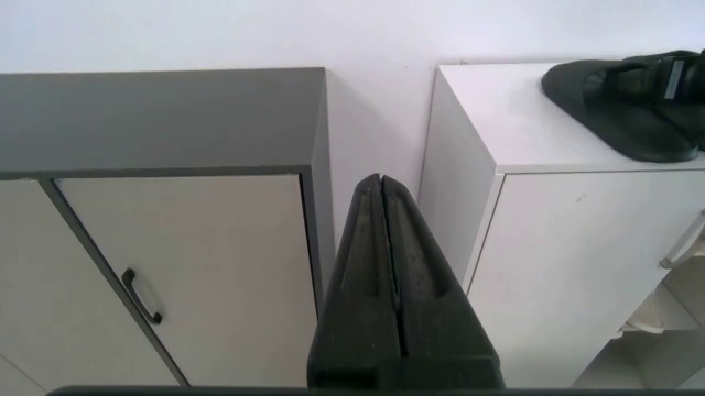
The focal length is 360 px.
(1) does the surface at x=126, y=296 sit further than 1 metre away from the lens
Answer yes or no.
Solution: no
